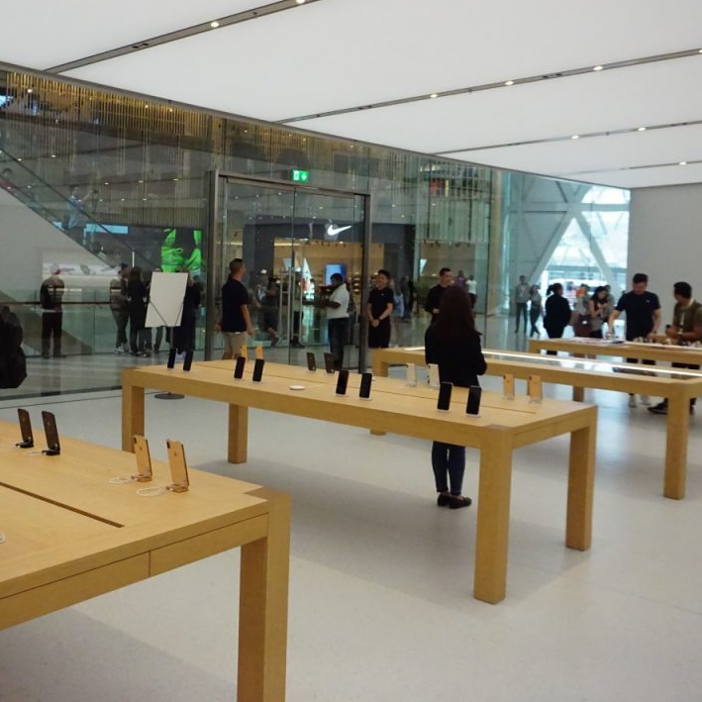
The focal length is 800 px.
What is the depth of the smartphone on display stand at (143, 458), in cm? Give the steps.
Edges: (141, 435), (144, 482)
Real size ~ 15.2 cm
Size in pixels = sqrt((144 - 141)**2 + (482 - 435)**2) = 47 px
Depth = focal length * real size / size in pixels = 800 * 15.2 / 47 = 258.7 cm
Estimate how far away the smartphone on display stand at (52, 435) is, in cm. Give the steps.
Edges: (49, 410), (53, 455)
Real size ~ 16.3 cm
Size in pixels = sqrt((53 - 49)**2 + (455 - 410)**2) = 45 px
Depth = focal length * real size / size in pixels = 800 * 16.3 / 45 = 289.8 cm
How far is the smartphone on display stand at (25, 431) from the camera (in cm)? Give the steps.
Edges: (25, 408), (25, 449)
Real size ~ 15.3 cm
Size in pixels = 449 - 408 = 41 px
Depth = focal length * real size / size in pixels = 800 * 15.3 / 41 = 298.5 cm
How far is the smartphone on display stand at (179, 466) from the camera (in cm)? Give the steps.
Edges: (176, 440), (179, 492)
Real size ~ 16.2 cm
Size in pixels = sqrt((179 - 176)**2 + (492 - 440)**2) = 52 px
Depth = focal length * real size / size in pixels = 800 * 16.2 / 52 = 249.2 cm
